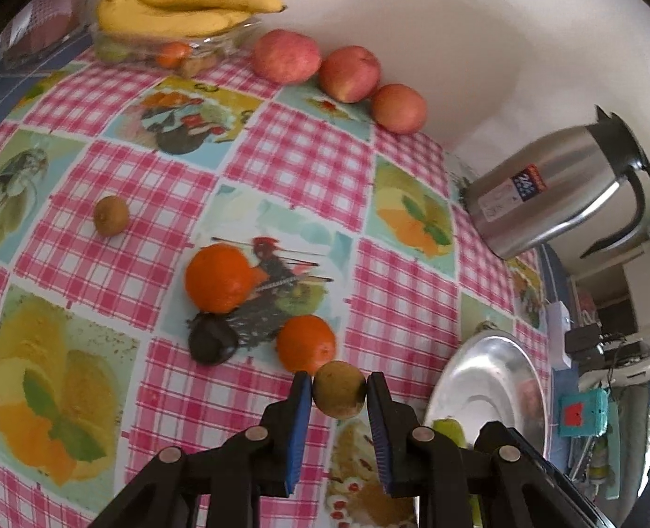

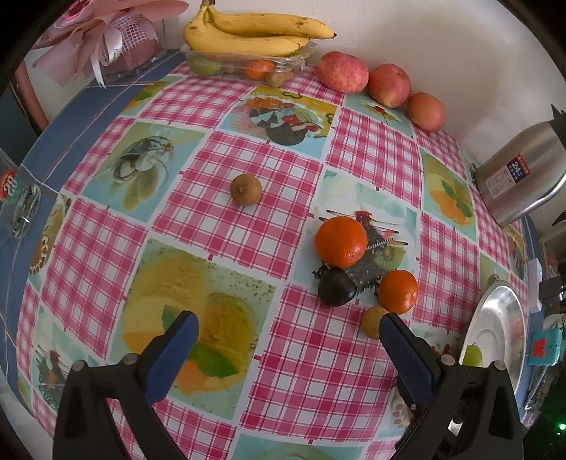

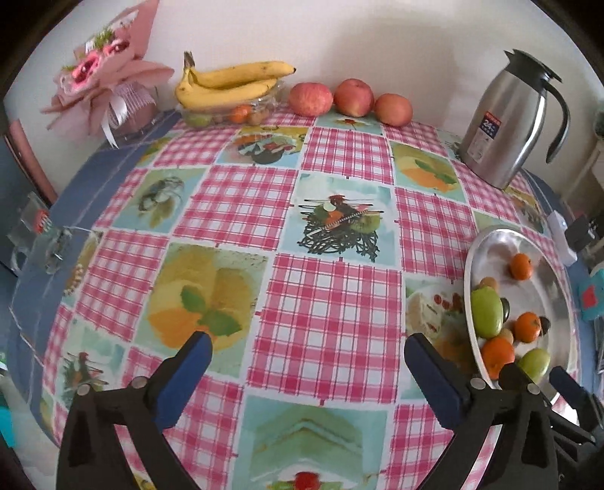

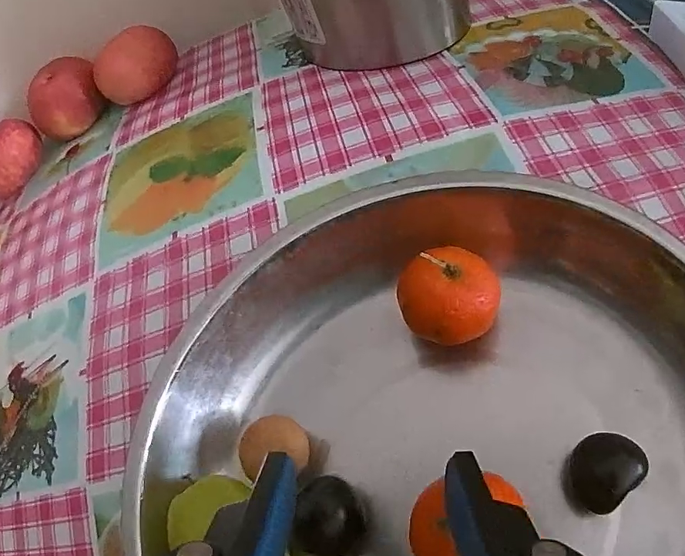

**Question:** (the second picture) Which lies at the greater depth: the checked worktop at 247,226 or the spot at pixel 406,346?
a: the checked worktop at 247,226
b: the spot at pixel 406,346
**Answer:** a: the checked worktop at 247,226

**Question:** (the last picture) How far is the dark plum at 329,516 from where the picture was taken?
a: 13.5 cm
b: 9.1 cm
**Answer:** a: 13.5 cm

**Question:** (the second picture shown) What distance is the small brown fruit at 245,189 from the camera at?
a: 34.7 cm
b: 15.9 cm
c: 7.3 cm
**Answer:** b: 15.9 cm

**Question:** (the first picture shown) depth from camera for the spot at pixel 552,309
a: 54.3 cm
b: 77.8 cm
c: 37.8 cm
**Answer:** c: 37.8 cm

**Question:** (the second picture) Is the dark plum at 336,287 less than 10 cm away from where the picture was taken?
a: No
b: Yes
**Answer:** a: No

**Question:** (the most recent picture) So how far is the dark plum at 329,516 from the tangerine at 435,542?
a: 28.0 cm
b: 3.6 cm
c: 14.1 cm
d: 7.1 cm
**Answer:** b: 3.6 cm

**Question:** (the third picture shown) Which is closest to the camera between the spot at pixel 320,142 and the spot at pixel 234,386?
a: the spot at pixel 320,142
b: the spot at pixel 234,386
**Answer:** b: the spot at pixel 234,386

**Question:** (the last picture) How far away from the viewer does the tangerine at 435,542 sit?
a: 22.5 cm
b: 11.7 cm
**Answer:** b: 11.7 cm

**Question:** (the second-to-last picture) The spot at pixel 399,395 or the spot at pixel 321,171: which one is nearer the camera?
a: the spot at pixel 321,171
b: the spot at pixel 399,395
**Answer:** b: the spot at pixel 399,395

